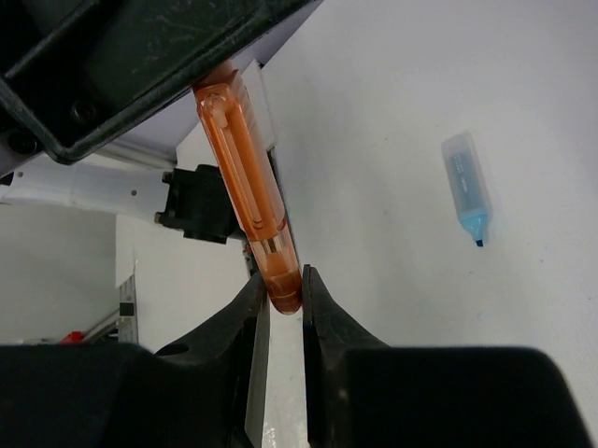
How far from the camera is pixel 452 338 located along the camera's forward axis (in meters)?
0.315

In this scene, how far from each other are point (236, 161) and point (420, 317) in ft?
0.958

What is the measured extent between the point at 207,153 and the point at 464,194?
484 mm

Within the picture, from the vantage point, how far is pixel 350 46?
1.504ft

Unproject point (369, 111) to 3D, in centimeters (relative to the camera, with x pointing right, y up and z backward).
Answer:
(7.8, 13.2, -42.1)

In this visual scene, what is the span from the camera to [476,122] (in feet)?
1.081

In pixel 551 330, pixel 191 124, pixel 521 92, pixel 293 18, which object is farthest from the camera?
pixel 191 124

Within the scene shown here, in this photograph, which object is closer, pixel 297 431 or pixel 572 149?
pixel 572 149

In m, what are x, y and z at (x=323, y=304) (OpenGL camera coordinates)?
(0.006, -0.021, -0.102)

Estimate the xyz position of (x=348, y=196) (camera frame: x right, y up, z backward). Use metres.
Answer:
(0.054, 0.035, -0.424)

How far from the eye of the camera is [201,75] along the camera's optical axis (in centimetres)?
8.4

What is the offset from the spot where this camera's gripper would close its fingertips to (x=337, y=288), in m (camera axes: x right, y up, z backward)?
(0.046, -0.050, -0.265)

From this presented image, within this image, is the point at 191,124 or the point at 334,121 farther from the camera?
the point at 191,124

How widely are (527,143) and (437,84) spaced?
0.363 ft

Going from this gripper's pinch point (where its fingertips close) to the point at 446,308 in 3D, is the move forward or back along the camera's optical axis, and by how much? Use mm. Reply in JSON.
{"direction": "forward", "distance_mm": 174}

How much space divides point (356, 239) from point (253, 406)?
0.330 metres

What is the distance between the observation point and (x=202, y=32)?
0.077 m

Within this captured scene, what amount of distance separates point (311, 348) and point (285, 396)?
0.414m

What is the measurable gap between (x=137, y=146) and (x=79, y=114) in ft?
2.256

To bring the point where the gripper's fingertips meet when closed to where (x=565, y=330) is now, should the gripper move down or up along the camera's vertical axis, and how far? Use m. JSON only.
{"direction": "down", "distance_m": 0.055}

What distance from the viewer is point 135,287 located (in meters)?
0.829

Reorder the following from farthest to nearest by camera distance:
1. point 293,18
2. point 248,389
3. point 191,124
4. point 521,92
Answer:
point 191,124 > point 293,18 > point 521,92 > point 248,389

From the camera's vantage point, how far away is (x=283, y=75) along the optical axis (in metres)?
0.549

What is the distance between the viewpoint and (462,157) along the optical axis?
0.326 metres

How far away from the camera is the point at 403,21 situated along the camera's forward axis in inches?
15.99

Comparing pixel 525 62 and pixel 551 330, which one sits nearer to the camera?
pixel 551 330

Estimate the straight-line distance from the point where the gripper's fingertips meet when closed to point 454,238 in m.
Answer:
0.228
